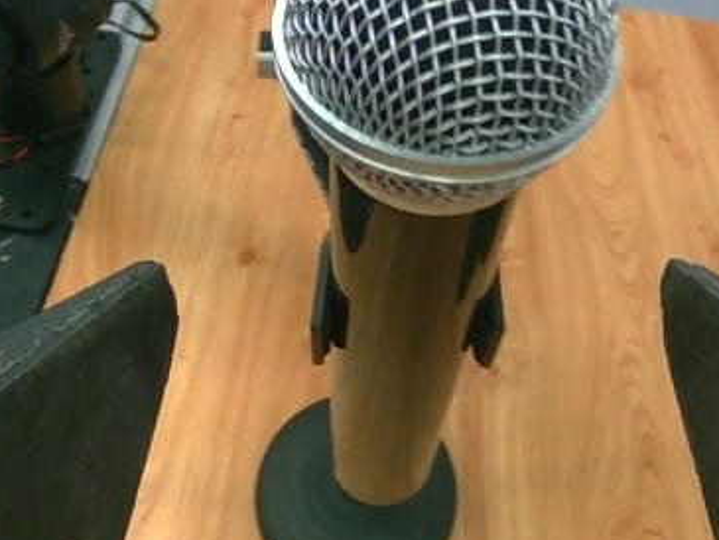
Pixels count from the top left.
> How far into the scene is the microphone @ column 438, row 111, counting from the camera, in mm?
about 121 mm
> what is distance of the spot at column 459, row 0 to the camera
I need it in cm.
about 11.3 cm
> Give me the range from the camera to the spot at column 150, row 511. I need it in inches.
about 18.5 in
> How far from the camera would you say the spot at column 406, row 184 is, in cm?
about 13.9 cm
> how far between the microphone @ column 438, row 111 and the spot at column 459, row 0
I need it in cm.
about 1.6 cm
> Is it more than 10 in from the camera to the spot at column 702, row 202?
yes
